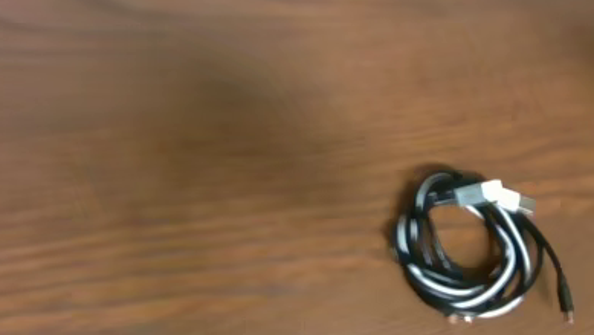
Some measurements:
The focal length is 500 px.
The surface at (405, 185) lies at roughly 363 mm from the camera.
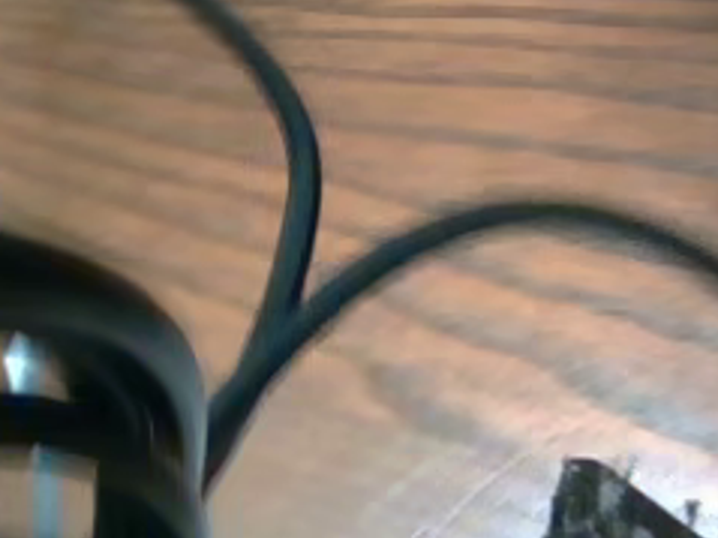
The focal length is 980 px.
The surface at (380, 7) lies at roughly 223 mm from the camera.
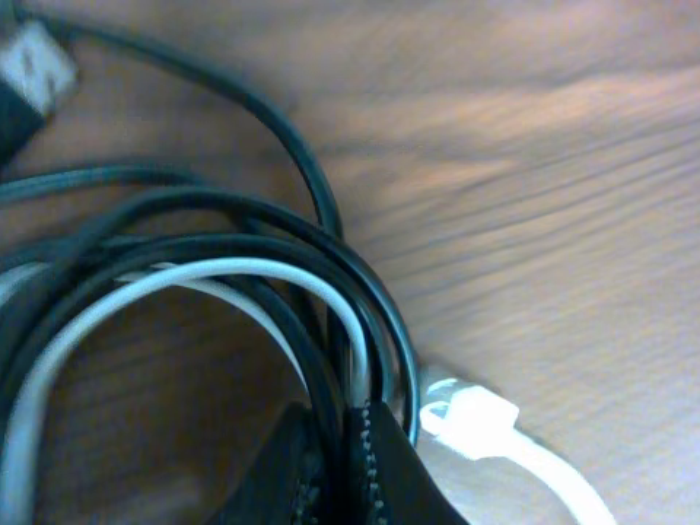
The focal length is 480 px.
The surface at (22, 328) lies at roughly 89 mm from the camera.
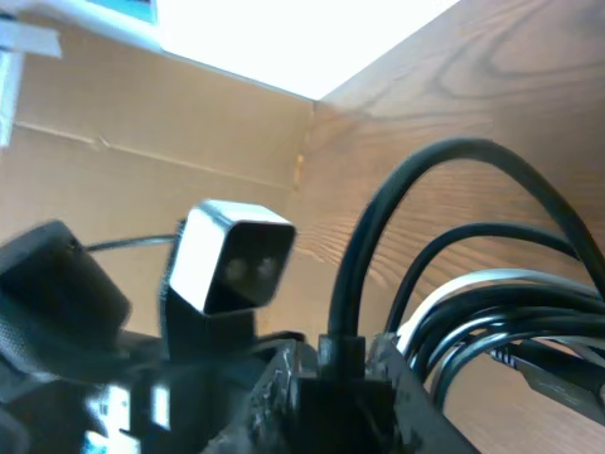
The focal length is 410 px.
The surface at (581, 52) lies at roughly 291 mm from the camera.
